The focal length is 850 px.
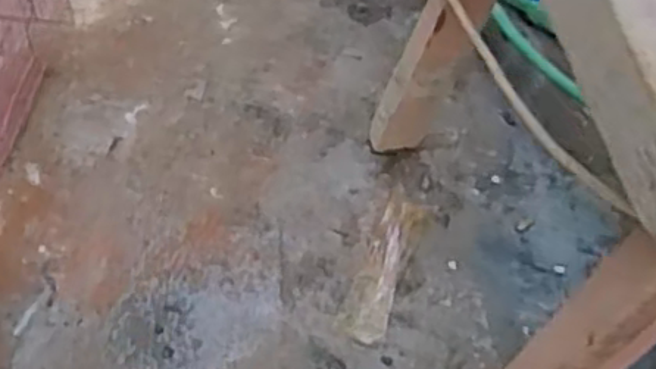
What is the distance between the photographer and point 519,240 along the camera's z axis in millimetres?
1150

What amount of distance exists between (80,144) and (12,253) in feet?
0.64

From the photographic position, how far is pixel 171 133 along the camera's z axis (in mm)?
1219

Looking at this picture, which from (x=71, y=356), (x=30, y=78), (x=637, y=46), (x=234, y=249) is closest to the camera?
(x=637, y=46)

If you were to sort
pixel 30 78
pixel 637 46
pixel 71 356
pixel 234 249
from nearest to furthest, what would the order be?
pixel 637 46 < pixel 71 356 < pixel 234 249 < pixel 30 78

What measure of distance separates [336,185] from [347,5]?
13.70 inches

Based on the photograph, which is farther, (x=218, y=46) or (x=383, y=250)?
(x=218, y=46)

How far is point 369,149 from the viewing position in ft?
3.98

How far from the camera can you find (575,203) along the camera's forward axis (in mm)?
1191

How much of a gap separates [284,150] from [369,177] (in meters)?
0.13

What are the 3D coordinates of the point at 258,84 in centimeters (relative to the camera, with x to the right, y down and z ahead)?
(-10.6, -15.1, 127.5)

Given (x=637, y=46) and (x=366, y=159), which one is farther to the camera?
(x=366, y=159)

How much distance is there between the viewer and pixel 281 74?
50.64 inches

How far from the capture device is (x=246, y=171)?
3.904 ft

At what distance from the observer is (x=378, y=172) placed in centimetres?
119.9

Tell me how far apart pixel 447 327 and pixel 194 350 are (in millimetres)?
311

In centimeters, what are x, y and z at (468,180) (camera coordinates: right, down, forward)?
(19.2, -0.7, 120.4)

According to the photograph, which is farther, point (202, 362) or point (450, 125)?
point (450, 125)

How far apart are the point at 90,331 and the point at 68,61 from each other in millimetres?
461

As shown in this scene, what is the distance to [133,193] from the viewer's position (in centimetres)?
115.8

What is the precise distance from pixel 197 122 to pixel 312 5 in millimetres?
294

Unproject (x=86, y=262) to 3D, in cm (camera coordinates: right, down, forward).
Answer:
(-31.6, 10.3, 108.6)

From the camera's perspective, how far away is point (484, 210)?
1.17 meters
